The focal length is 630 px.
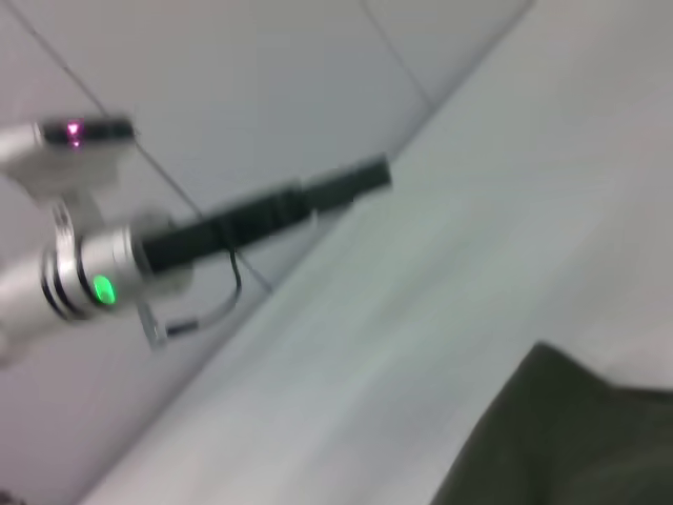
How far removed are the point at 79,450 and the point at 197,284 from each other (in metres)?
0.252

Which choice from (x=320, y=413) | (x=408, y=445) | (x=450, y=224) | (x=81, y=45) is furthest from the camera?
(x=81, y=45)

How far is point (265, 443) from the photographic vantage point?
596 mm

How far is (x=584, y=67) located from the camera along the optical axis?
736 millimetres

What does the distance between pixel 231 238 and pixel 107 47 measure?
20.21 inches

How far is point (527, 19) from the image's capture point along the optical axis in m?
1.040

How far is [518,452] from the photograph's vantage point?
1.000 feet

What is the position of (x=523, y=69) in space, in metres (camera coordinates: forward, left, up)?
(0.874, -0.246, 0.253)

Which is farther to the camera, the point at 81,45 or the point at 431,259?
the point at 81,45

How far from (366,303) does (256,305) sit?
0.282 m

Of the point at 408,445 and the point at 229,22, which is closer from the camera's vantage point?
the point at 408,445

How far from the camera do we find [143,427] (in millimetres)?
836

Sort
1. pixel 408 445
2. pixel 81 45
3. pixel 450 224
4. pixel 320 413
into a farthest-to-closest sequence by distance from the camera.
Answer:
pixel 81 45, pixel 450 224, pixel 320 413, pixel 408 445

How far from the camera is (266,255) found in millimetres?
914

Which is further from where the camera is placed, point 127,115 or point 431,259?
point 127,115

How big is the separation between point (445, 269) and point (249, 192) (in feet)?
1.253

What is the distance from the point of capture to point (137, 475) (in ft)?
2.447

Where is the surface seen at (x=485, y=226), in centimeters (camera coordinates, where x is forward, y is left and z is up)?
(61.5, -13.8, 2.8)

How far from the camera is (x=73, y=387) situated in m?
0.799

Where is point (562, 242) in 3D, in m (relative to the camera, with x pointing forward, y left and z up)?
(0.508, -0.174, 0.010)

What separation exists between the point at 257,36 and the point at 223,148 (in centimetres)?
16.1

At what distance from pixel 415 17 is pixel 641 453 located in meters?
0.853

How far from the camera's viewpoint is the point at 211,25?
2.787 feet
